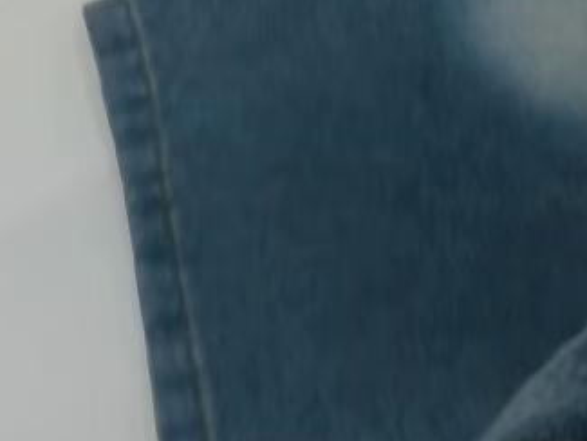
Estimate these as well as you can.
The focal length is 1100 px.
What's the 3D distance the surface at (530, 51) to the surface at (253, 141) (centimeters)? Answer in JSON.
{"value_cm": 9.2}

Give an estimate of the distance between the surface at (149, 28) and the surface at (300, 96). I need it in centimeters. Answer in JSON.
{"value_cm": 6.1}

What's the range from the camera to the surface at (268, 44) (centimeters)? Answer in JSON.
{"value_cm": 36.7}

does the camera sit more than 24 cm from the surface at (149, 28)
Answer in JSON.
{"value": true}

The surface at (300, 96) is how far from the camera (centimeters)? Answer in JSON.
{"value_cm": 35.9}

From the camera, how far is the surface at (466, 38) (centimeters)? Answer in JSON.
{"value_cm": 35.1}

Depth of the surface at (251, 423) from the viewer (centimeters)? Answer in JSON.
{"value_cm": 33.1}

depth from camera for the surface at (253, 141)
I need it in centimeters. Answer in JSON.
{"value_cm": 35.9}

